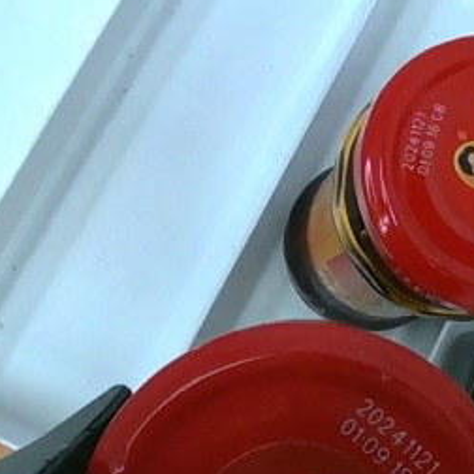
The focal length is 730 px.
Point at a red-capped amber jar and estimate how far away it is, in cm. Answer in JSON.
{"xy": [467, 204], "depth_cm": 16.5}
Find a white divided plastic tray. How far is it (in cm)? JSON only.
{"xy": [32, 104], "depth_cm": 28.0}
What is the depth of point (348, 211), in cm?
18.5
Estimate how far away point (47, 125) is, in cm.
26.4
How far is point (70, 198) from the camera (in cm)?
28.0
